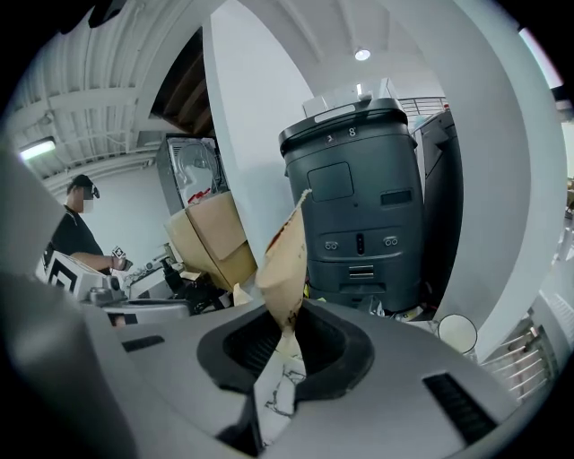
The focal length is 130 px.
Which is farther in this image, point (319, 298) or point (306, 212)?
point (319, 298)

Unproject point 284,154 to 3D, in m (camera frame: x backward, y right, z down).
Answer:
(-0.539, -0.021, -0.328)

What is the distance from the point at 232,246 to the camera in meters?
0.594

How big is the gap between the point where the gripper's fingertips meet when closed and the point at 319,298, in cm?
68.0

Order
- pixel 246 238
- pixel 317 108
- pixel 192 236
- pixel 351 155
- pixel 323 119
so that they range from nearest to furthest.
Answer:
1. pixel 323 119
2. pixel 351 155
3. pixel 192 236
4. pixel 246 238
5. pixel 317 108

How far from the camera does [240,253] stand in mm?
644

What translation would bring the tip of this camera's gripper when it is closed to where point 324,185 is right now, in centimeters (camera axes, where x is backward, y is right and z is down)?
(-36.8, 13.4, -22.0)

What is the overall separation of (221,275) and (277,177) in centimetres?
60.9

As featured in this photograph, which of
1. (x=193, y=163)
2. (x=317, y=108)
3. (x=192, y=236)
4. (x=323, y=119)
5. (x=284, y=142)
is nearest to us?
(x=323, y=119)

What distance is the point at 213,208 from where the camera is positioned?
1.743ft

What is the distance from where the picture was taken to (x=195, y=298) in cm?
49.9

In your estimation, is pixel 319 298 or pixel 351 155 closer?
pixel 351 155

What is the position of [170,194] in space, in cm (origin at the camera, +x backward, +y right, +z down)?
(-107.7, -119.1, -35.6)

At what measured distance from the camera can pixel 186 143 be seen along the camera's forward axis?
1010mm

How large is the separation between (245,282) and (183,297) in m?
0.313

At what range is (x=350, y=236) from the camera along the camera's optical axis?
1.629 ft

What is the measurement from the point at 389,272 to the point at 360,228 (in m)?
0.233

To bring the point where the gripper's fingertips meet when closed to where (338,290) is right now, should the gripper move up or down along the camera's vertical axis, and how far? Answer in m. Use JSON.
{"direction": "down", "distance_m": 0.236}

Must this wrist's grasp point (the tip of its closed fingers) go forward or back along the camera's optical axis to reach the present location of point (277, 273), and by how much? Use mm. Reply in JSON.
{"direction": "back", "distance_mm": 31}

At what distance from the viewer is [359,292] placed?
56.4cm

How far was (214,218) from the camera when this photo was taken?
0.531 metres

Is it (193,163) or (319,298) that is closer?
(319,298)

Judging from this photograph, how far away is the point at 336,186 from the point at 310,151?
16.4 cm

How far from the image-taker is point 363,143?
37.0cm

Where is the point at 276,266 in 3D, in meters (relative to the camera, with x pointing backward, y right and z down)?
(-0.076, -0.007, 0.021)

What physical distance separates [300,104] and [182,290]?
210.0cm

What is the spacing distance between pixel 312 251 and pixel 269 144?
0.653 m
